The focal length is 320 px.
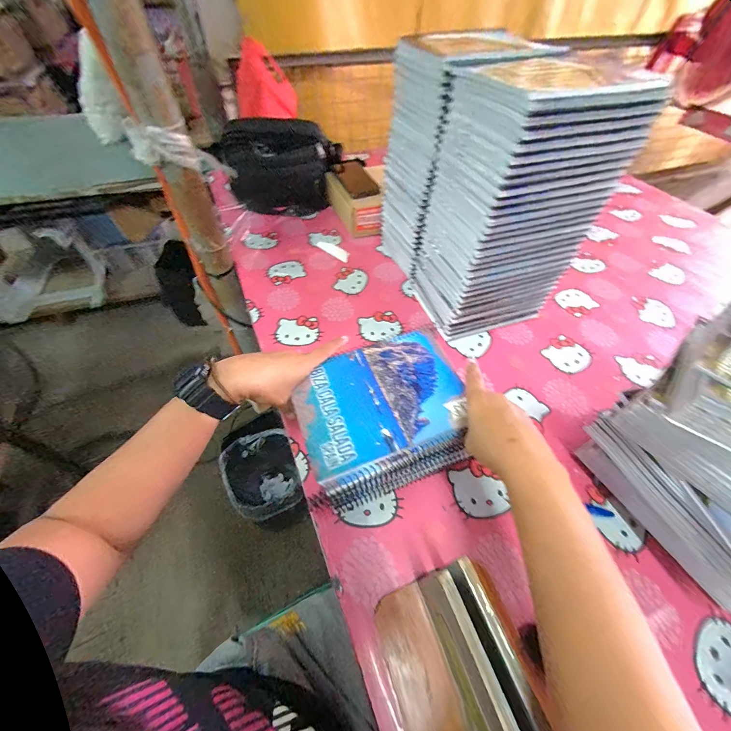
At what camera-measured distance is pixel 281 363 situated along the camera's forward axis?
14.03 inches

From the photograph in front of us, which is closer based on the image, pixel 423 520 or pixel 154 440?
pixel 154 440

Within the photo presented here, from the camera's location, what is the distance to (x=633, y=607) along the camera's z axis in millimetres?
194

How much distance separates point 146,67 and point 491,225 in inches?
21.21

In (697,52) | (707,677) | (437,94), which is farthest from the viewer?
(697,52)

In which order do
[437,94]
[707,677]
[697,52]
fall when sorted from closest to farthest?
[707,677] → [437,94] → [697,52]

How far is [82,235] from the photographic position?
1.491m

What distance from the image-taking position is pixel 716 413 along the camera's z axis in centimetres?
25.9

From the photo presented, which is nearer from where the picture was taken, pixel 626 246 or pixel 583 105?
pixel 583 105

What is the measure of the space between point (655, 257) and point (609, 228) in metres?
0.135

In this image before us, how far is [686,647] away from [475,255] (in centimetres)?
49.5

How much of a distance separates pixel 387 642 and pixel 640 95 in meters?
0.644

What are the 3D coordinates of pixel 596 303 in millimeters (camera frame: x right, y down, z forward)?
(465, -124, 640)

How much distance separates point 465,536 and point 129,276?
78.41 inches

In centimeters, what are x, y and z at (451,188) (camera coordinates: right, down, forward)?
(12.6, -25.9, 46.3)

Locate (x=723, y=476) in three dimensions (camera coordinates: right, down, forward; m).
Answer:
(0.326, 0.101, 0.289)

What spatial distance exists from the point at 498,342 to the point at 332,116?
3.307 ft

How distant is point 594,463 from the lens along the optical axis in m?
0.406

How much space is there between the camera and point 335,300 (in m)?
0.641

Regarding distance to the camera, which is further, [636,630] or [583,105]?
[583,105]

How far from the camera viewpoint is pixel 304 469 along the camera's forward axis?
439mm

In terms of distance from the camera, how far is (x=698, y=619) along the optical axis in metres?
0.340

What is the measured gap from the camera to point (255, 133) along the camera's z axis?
0.727 metres
